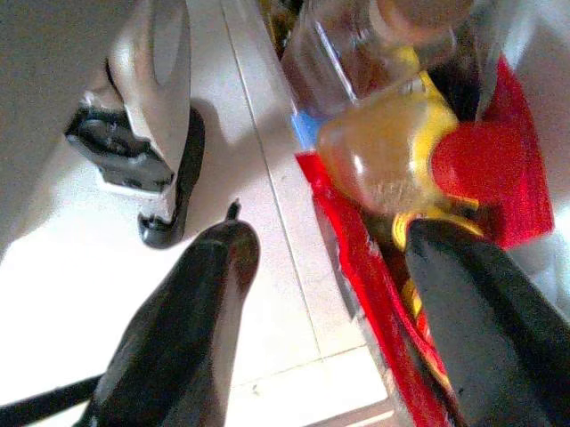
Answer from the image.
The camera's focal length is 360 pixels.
Could you estimate how far point [419, 233] is from the camera in millimetres? Answer in JSON.
Answer: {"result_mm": 92}
Could you estimate how far point [69, 245] is from the camera in millimetres? Answer in JSON.
Answer: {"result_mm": 578}
Could you estimate how far point [324, 357] is from the camera in millimetres? Answer in JSON.
Answer: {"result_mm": 639}
Could you estimate how far point [271, 279] is from the camera in millimetres? Answer in JSON.
Answer: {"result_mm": 606}
